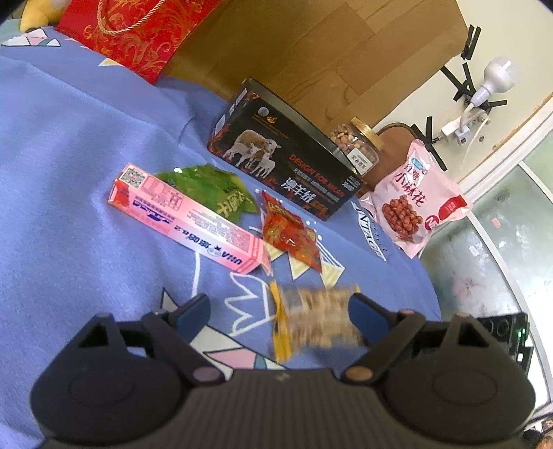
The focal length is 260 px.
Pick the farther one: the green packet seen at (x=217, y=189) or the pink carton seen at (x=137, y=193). The green packet
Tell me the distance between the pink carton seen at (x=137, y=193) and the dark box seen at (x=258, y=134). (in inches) Around 6.4 inches
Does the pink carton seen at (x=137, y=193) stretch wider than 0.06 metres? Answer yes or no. No
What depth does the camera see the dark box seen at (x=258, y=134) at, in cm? Around 26.3 centimetres
